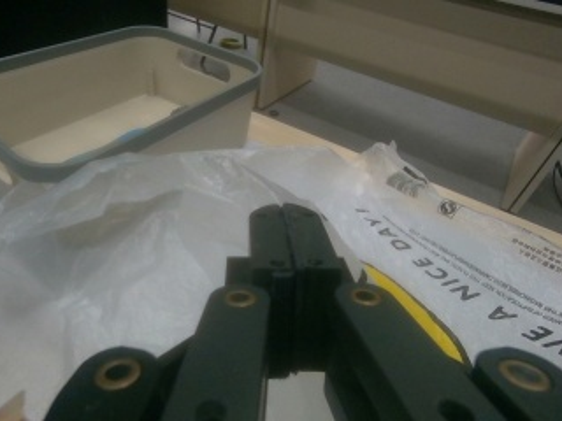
Estimate how far from the lens the point at (540, 71) is.
Answer: Around 133.4cm.
So how far away from us is the point at (30, 193) in this picture?
Answer: The camera is 26.1cm from the point at (30, 193).
Which is closer to the camera if you compare the point at (548, 381) and the point at (153, 92)?
Answer: The point at (548, 381) is in front.
I'm checking: the point at (325, 48) further than 69cm from the camera? Yes or no?
Answer: yes
Please report the distance between the lens and the point at (257, 276).
Answer: Somewhere near 8.1cm.
Could you estimate how far the point at (357, 25) is from the camera?
Answer: Maybe 152.5cm.
